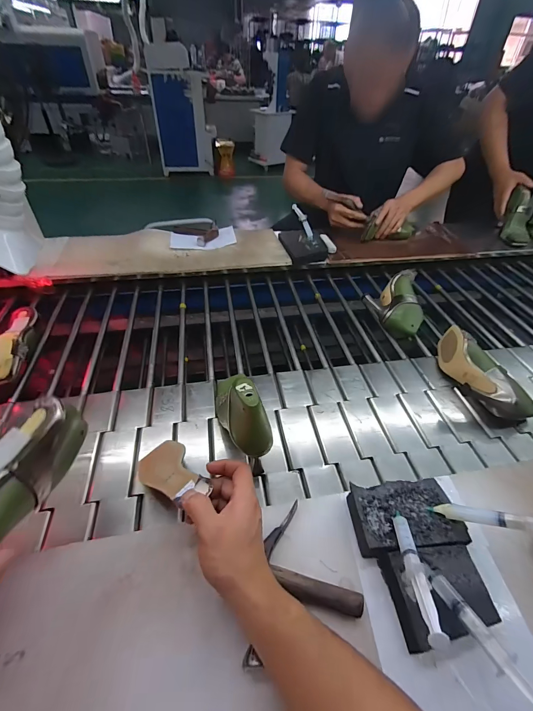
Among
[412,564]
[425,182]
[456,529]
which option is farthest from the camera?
[425,182]

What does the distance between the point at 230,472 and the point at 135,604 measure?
17.4 cm

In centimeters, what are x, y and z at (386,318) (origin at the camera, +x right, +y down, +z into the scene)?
(29.6, -9.3, 80.7)

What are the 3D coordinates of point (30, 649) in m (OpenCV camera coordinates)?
(-0.244, 0.305, 0.337)

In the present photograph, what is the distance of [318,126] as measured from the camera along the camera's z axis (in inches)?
48.15

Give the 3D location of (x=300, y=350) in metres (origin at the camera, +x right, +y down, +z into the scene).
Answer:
(0.114, -0.017, 1.083)

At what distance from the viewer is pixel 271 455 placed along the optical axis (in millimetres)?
566

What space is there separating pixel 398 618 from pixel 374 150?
1269mm

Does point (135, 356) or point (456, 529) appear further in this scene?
point (135, 356)

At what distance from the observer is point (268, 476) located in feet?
1.772

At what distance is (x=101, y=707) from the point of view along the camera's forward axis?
0.313m

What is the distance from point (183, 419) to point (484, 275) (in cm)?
107.0

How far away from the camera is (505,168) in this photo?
3.863ft

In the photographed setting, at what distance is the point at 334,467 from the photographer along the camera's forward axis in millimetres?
552

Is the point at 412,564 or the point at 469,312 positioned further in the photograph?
the point at 469,312

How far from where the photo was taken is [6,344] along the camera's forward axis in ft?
2.179

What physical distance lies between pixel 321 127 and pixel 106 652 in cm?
149.9

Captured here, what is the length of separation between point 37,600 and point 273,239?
100.6 cm

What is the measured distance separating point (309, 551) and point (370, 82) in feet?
3.983

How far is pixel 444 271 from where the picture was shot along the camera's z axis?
110.7 cm

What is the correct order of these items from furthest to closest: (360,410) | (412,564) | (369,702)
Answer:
(360,410)
(412,564)
(369,702)

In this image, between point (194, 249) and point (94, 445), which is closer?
point (94, 445)

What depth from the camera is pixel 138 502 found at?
504mm
